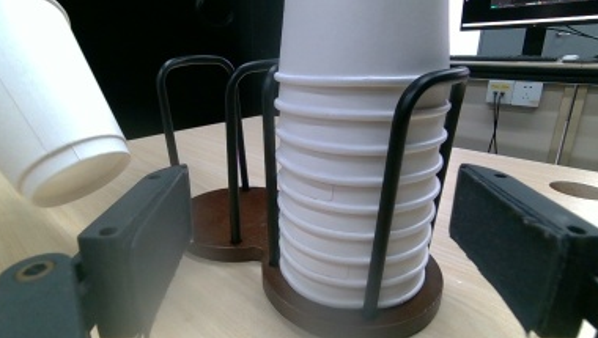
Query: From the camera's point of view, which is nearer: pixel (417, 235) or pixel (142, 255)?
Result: pixel (142, 255)
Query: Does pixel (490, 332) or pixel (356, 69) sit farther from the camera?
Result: pixel (490, 332)
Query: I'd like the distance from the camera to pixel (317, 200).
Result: 6.2 inches
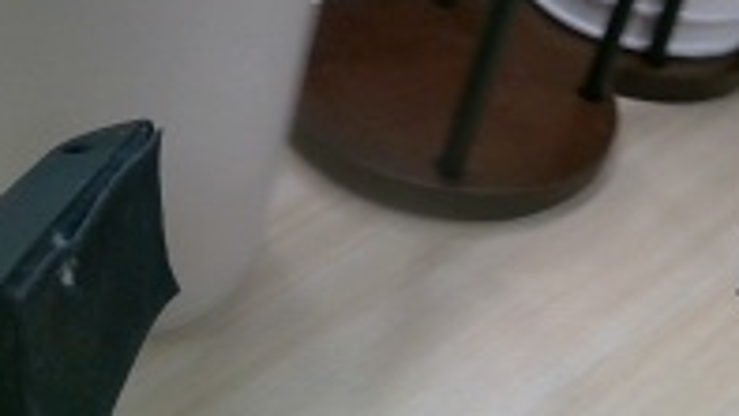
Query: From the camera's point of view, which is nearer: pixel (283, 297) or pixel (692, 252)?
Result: pixel (283, 297)
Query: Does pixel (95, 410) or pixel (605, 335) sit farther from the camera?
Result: pixel (605, 335)
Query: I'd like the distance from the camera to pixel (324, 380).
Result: 6.9 inches
